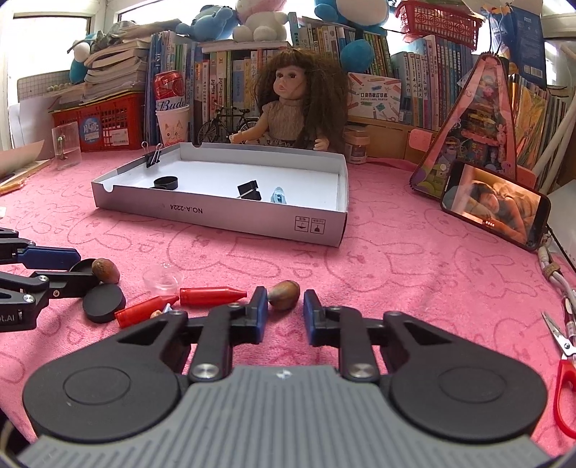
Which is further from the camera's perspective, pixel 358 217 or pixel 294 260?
pixel 358 217

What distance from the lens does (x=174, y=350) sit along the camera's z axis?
70 millimetres

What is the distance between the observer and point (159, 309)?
157 mm

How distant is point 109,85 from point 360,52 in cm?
61.7

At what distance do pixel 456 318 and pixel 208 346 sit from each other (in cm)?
18.3

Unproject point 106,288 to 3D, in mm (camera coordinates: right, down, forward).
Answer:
(-130, 43, 161)

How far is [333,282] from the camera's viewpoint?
20.1 cm

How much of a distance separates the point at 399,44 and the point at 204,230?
0.659 meters

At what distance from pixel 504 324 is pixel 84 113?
94.9 cm

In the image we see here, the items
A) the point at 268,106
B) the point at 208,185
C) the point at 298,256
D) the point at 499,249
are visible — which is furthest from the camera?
the point at 268,106

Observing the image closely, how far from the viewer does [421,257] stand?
235 mm

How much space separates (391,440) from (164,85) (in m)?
0.618

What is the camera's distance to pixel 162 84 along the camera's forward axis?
46.7 cm

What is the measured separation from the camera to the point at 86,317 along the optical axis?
0.469 feet

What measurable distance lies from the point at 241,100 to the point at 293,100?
18.9 cm

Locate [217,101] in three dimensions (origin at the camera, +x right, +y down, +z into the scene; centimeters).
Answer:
(-16.1, -30.6, 57.7)

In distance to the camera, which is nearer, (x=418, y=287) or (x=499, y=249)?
(x=418, y=287)

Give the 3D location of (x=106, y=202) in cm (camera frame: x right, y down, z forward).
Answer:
(-21.8, -3.4, 27.5)

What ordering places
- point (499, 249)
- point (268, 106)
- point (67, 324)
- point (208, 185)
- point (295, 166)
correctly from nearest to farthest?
1. point (67, 324)
2. point (499, 249)
3. point (208, 185)
4. point (295, 166)
5. point (268, 106)

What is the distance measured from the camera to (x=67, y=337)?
0.125m

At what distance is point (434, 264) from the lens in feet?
0.741

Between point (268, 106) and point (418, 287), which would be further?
point (268, 106)

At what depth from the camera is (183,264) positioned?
20.9 cm
